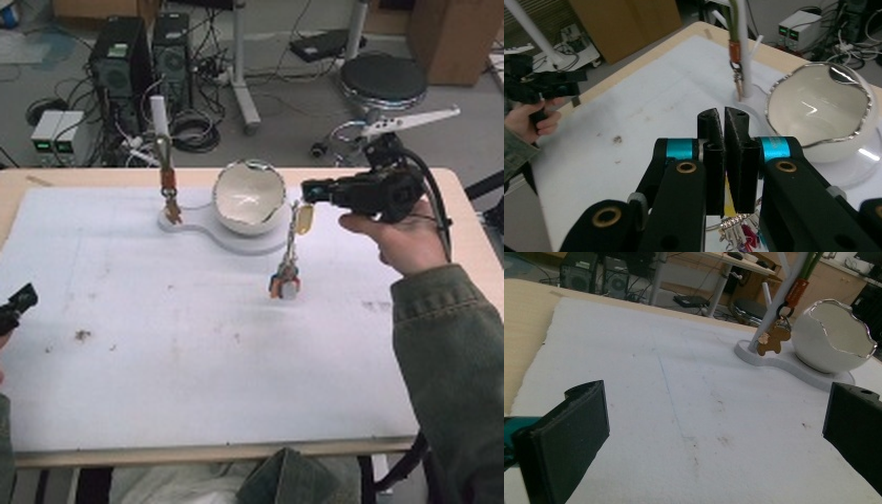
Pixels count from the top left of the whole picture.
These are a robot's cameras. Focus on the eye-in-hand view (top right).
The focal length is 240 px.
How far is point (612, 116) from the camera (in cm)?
53.1
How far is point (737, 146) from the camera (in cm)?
8.5
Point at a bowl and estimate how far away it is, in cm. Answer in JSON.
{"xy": [819, 111], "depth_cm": 36.2}
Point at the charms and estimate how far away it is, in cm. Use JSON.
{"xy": [738, 233], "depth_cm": 30.5}
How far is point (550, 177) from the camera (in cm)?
45.6
